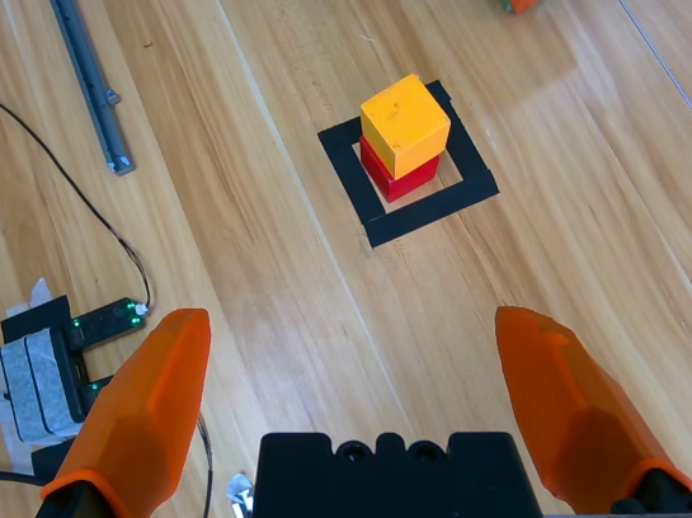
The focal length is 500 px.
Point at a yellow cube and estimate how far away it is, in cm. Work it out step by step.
Position in the image: (405, 125)
Opposite edges: (382, 92), (428, 159)
Size in the image = sqrt((428 - 382)^2 + (159 - 92)^2) = 81 px
Actual size ≈ 5.1 cm
Depth = focal length * actual size / size in the image = 500 * 5.1 / 81 = 31.5 cm
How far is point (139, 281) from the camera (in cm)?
37.8
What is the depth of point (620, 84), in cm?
37.0
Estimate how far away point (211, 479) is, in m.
0.347
